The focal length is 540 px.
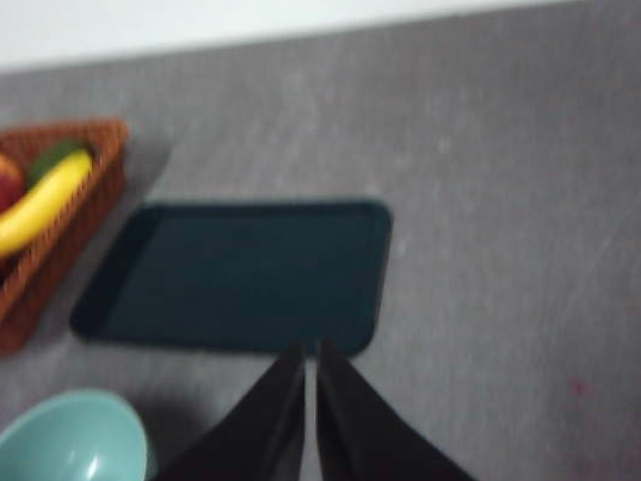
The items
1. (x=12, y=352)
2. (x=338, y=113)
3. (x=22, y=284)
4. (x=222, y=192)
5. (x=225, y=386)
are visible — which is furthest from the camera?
(x=338, y=113)

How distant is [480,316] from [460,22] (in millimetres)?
436

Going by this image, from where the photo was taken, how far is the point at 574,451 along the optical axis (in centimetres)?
32.2

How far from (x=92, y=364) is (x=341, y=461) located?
40.7 cm

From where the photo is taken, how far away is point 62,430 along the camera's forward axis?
35.8 cm

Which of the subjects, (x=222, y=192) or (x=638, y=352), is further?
(x=222, y=192)

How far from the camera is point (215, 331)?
17.01 inches

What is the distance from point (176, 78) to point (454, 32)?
0.375 m

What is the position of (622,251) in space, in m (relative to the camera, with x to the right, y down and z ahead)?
(0.223, 0.008, 0.405)

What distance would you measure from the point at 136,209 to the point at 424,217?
11.56 inches

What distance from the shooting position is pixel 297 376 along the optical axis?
0.103 metres

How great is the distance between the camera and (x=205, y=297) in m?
0.459

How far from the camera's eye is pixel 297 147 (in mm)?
574

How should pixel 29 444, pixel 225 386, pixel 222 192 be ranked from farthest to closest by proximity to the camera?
pixel 222 192 → pixel 225 386 → pixel 29 444

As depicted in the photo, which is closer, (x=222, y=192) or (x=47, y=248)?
(x=47, y=248)

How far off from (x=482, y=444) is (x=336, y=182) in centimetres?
27.4

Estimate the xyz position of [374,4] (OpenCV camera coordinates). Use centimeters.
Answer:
(7.0, -30.9, 70.0)

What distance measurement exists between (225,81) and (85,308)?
363mm

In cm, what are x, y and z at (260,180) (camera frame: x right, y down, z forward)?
(-6.1, -6.2, 55.1)

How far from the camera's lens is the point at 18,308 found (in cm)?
45.1

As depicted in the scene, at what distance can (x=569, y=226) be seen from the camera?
42.9 cm

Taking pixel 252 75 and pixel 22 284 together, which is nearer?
pixel 22 284

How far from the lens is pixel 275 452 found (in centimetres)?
8.1
